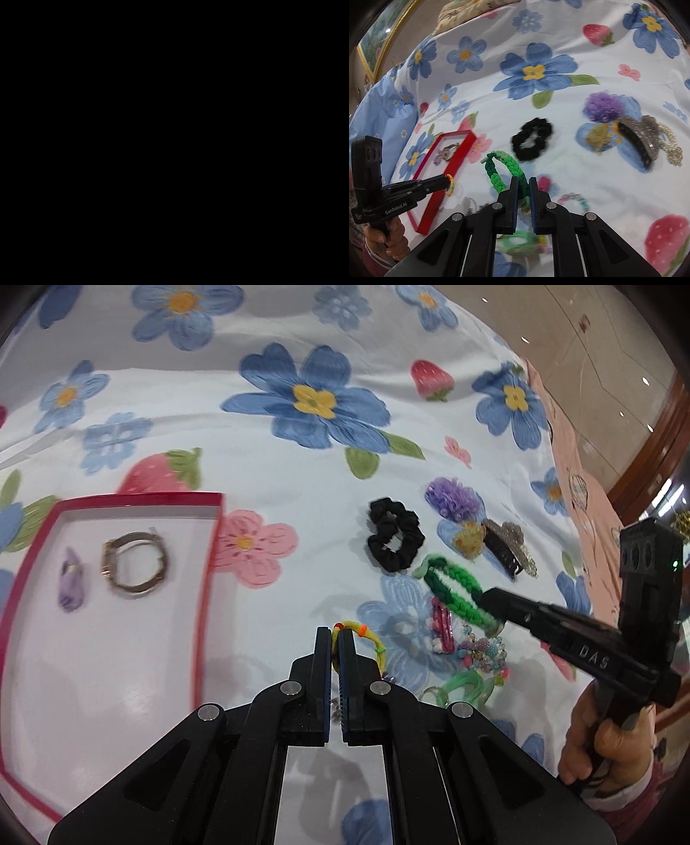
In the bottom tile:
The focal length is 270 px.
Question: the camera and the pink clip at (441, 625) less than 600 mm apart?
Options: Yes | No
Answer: Yes

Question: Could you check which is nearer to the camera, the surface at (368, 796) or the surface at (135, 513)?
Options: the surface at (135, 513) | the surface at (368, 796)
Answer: the surface at (368, 796)

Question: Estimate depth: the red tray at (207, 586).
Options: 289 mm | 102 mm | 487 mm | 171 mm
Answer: 171 mm

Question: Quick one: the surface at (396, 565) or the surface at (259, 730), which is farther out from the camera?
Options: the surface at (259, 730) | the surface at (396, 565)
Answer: the surface at (396, 565)

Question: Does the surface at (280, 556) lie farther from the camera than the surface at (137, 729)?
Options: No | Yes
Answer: Yes

